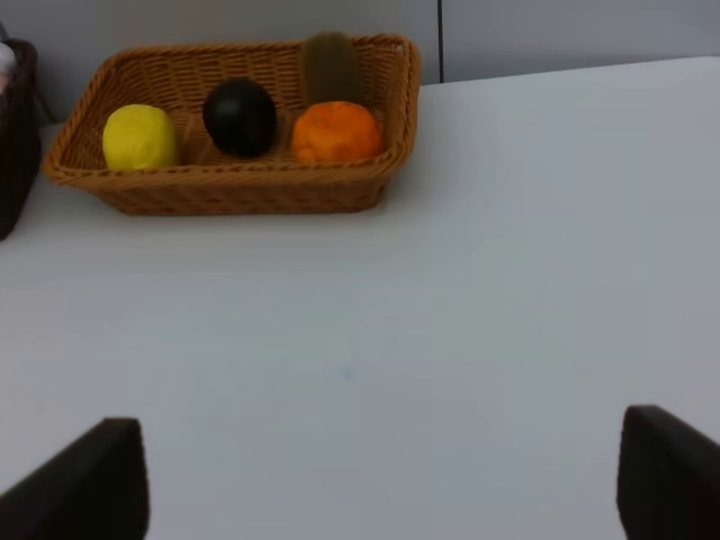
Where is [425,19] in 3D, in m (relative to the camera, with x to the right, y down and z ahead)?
(0.062, -0.231, 0.617)

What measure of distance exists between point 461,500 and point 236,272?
241 mm

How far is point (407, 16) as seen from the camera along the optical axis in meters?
0.615

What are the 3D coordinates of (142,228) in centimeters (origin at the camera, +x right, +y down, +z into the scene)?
(-17.9, -3.8, 56.4)

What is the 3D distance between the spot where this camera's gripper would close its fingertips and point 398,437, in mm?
302

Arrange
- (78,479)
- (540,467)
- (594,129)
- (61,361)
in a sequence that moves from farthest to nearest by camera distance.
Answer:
(594,129), (61,361), (540,467), (78,479)

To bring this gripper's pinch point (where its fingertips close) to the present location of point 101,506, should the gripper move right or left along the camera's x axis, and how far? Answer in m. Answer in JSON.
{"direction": "left", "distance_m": 0.043}

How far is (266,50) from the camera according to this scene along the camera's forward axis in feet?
1.967

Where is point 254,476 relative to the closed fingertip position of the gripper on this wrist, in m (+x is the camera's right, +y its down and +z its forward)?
(-0.066, 0.090, 0.288)

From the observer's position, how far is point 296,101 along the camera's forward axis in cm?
63.5

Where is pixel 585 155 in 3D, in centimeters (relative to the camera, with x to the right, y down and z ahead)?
(18.8, -9.8, 56.3)

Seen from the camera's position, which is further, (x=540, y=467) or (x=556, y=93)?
(x=556, y=93)

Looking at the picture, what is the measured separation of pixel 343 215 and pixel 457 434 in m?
0.213

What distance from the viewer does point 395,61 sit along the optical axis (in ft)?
1.951

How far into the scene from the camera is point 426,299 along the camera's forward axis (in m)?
0.481

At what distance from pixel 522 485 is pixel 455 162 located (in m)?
0.287

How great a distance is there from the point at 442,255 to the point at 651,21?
31.5 cm

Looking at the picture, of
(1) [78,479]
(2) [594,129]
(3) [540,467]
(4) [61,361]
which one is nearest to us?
(1) [78,479]

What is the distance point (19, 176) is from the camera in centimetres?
57.7

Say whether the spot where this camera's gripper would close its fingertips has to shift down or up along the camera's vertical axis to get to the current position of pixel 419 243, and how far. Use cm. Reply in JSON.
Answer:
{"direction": "up", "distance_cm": 5.5}

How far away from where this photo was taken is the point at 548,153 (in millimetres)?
571

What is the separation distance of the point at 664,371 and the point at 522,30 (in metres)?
0.352

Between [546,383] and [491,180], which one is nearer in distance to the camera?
[546,383]

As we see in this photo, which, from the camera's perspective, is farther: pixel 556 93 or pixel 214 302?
pixel 556 93

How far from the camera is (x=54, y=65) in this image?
65.4cm

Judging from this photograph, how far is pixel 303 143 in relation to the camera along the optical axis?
0.515 meters

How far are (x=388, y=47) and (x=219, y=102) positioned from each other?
155 mm
